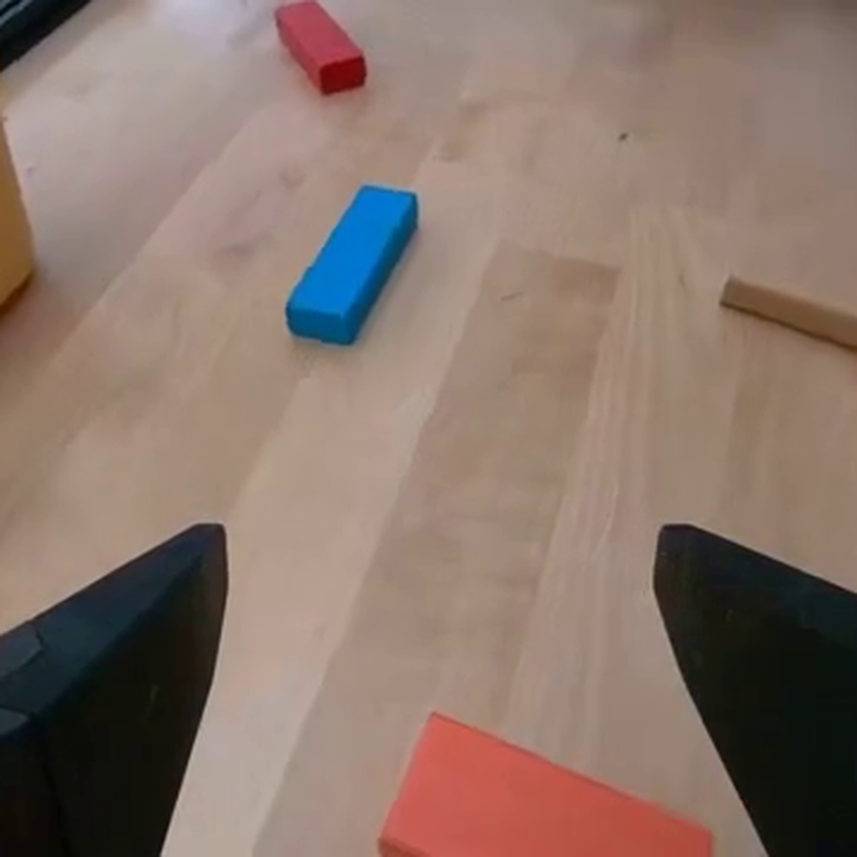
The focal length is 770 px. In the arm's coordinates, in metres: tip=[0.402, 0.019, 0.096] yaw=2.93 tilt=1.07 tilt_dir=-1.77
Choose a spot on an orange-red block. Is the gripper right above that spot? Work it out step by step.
Orange-red block: at (543, 805)
Going straight down, the gripper lands at: (420, 750)
Gap right in the picture ≈ 0.025 m
Gap up in the picture ≈ -0.011 m
Picture right, in the arm's axes = (cos(yaw), sin(yaw)) = (cos(2.93), sin(2.93)) = (-0.978, 0.210)
Picture up, in the arm's axes = (-sin(yaw), cos(yaw)) = (-0.210, -0.978)
Move = gap right × picture right + gap up × picture up = 0.025 × (-0.978, 0.210) + (-0.011) × (-0.210, -0.978) = (-0.022, 0.016) m
Goal = tip + move = (0.402, 0.019) + (-0.022, 0.016) = (0.380, 0.035) m
Distance to move = √((-0.022)² + 0.016²) = 0.027 m
Lined up (within 0.02 m)? 0.027 ≥ 0.02, so no
